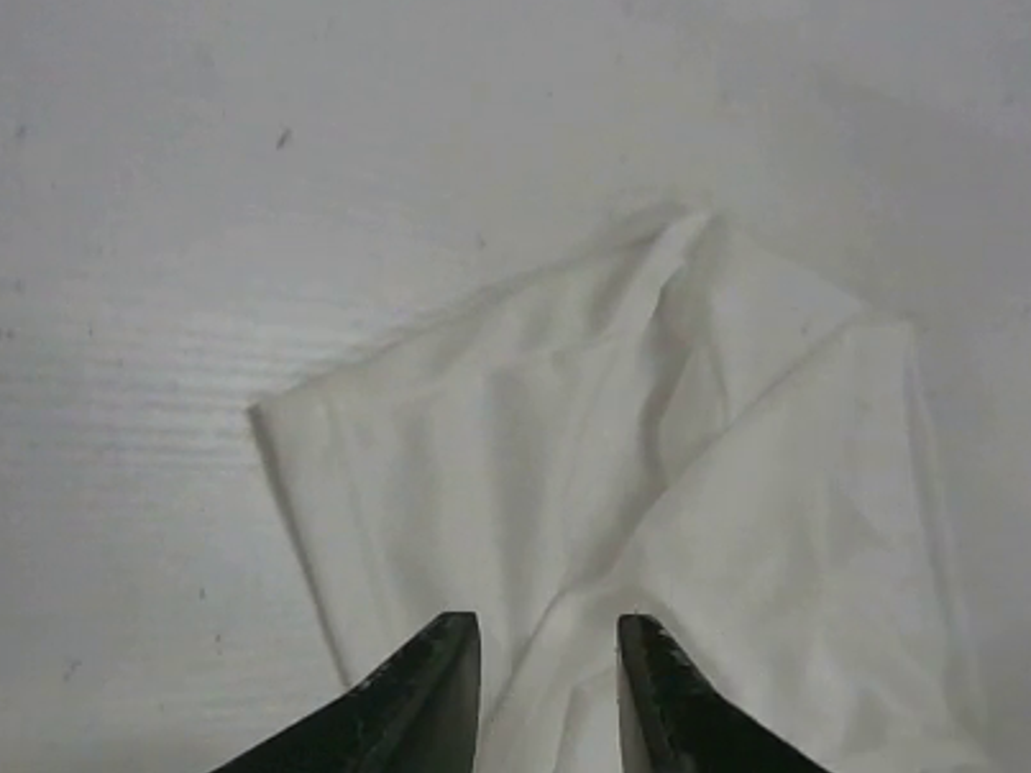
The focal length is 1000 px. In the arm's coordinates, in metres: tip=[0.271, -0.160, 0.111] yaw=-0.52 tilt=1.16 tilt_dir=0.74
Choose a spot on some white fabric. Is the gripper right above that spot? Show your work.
White fabric: at (663, 428)
Spot straight below the gripper: (312, 660)
Error right in the image ≈ 0.100 m
Error up in the image ≈ 0.069 m
Image right, in the arm's axes = (cos(yaw), sin(yaw)) = (cos(-0.52), sin(-0.52)) = (0.868, -0.497)
Image up, in the arm's axes = (-sin(yaw), cos(yaw)) = (0.497, 0.868)
Move = error right × image right + error up × image up = 0.100 × (0.868, -0.497) + 0.069 × (0.497, 0.868) = (0.121, 0.010) m
Target = tip + move = (0.271, -0.160) + (0.121, 0.010) = (0.392, -0.150) m
Distance to move = √(0.121² + 0.010²) = 0.121 m
Lined up (within 0.02 m)? 0.121 ≥ 0.02, so no
